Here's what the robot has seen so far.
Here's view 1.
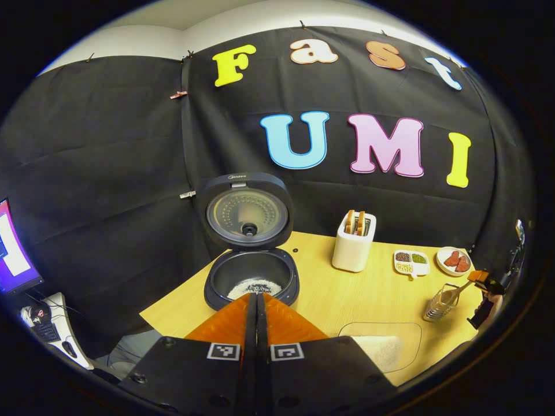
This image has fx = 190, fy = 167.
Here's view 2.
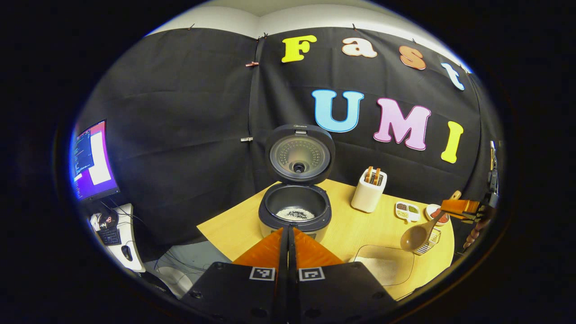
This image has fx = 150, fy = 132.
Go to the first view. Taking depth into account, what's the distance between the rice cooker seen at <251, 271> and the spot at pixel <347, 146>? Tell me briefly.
It comes to 27 inches.
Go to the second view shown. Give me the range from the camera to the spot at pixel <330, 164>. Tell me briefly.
About 18 inches from the camera.
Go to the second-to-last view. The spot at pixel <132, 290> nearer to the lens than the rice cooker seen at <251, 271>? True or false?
false
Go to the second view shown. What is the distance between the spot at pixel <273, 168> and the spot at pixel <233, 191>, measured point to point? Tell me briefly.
That's roughly 27 inches.
